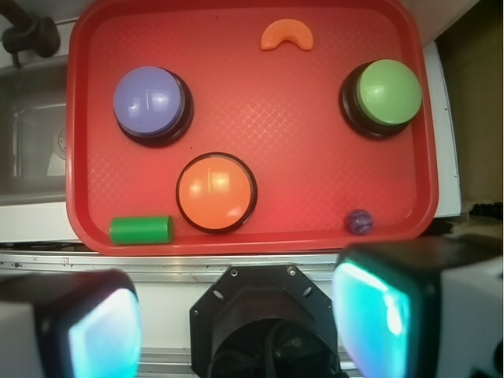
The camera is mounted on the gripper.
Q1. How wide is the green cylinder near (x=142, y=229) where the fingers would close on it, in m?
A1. 0.029 m

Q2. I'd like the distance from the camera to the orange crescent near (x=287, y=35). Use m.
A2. 0.289 m

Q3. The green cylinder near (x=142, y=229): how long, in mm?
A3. 65 mm

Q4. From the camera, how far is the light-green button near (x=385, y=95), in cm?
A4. 26.1 cm

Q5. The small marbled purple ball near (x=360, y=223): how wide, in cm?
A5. 2.7 cm

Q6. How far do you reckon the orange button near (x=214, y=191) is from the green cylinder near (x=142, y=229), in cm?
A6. 8.6 cm

